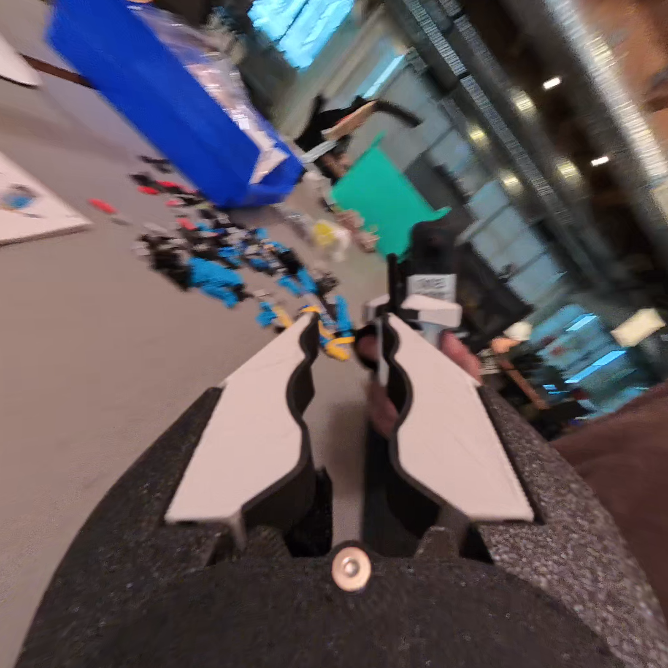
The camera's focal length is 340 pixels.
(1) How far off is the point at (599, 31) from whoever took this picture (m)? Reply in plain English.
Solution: From the lens, the point at (599, 31) is about 2.684 metres away.
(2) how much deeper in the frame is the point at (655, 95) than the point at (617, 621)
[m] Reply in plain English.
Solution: Measured from the camera, the point at (655, 95) sits behind the point at (617, 621) by 2.952 metres.
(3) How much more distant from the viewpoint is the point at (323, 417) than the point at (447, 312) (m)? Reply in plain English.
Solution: The additional distance from the camera to the point at (323, 417), beyond the point at (447, 312), is 0.123 metres.
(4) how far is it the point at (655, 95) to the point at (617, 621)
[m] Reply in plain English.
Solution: Straight-line distance, the point at (655, 95) to the point at (617, 621): 4.695 metres.
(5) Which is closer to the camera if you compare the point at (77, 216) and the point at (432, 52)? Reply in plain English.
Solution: Of the point at (77, 216) and the point at (432, 52), the camera is closer to the point at (77, 216).
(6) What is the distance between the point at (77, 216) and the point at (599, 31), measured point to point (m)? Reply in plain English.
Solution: As the crow flies, the point at (77, 216) to the point at (599, 31) is 4.077 metres.
